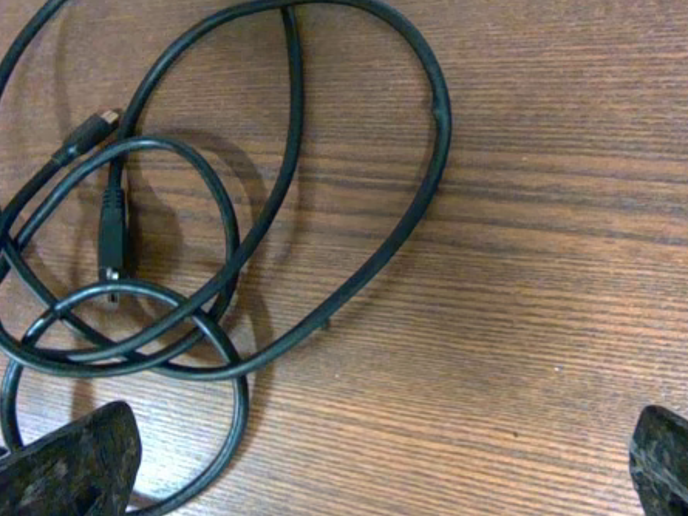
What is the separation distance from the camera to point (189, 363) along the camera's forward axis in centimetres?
21.4

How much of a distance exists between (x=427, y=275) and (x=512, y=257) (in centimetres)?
3.1

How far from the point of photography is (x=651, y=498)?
0.277 ft

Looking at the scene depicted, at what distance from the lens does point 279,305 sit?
0.203 m

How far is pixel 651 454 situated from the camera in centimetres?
8.4

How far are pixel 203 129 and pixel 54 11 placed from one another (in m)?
0.125

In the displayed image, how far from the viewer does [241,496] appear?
196 millimetres

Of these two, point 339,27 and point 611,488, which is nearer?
point 611,488

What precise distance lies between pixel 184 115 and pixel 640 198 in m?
0.195

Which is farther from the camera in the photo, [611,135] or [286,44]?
[286,44]

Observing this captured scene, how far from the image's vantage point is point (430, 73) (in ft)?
0.623

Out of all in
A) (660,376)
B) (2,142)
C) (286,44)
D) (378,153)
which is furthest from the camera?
(2,142)

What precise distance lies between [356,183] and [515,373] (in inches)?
3.67

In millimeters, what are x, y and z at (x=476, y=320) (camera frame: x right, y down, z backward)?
(47, 22, -173)

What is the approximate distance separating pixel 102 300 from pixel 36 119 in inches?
4.40

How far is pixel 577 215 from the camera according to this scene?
166 mm

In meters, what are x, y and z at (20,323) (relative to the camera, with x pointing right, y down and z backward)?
(-0.155, 0.032, -0.254)

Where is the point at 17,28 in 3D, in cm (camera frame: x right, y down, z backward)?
(-18.1, -12.8, -29.3)

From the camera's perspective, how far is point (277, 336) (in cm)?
20.1

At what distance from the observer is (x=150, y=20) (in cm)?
25.7

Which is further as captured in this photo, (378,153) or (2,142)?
(2,142)

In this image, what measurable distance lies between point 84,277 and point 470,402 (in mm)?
185

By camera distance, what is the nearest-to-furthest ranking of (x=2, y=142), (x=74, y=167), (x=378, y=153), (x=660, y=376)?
(x=660, y=376) → (x=378, y=153) → (x=74, y=167) → (x=2, y=142)
